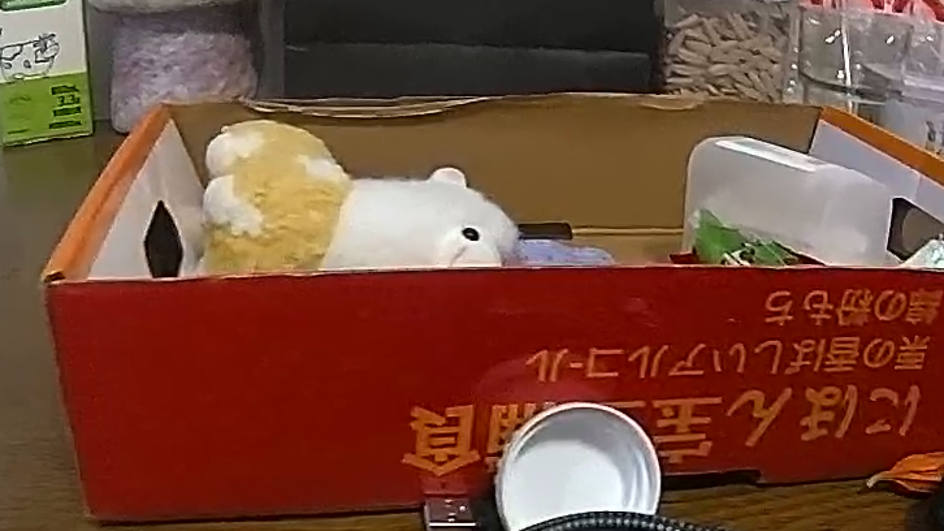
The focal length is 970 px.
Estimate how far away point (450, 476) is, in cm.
26.0
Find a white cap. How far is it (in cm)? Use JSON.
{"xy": [577, 467], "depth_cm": 24.6}
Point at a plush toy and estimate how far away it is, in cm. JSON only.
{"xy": [347, 210], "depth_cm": 35.6}
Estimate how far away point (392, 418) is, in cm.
24.9
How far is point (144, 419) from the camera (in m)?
0.244
